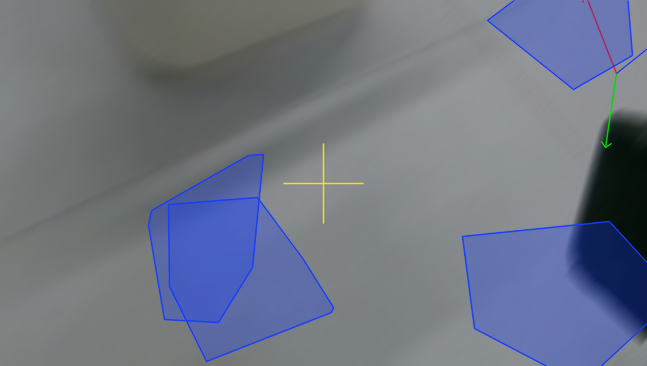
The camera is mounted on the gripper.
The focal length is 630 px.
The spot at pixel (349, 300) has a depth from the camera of 16 cm.
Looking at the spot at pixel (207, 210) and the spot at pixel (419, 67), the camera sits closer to the spot at pixel (207, 210).
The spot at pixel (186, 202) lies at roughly 17 cm from the camera.
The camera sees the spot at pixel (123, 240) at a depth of 16 cm.
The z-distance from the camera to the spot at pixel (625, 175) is 9 cm.
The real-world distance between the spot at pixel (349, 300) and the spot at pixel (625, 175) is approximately 9 cm.
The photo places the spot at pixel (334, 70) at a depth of 20 cm.
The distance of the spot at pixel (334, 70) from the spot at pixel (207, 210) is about 6 cm.
